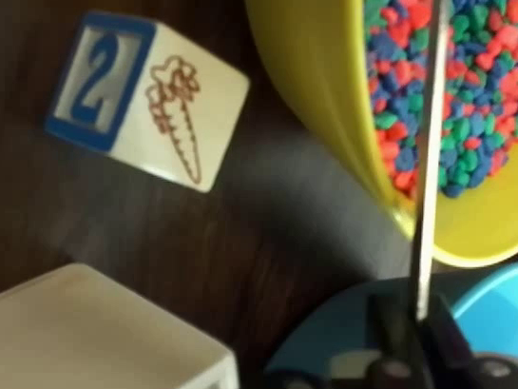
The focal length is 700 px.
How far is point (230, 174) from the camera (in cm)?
21.3
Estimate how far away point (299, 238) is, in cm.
24.5
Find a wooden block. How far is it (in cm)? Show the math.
Location: (150, 95)
Edges: (66, 62), (233, 129)
Span in the image = √((233 − 66)² + (129 − 62)²) = 180 px
True span ≈ 4.1 cm
Depth = focal length × true span / span in the image = 700 × 4.1 / 180 = 15.9 cm
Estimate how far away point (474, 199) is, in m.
0.230
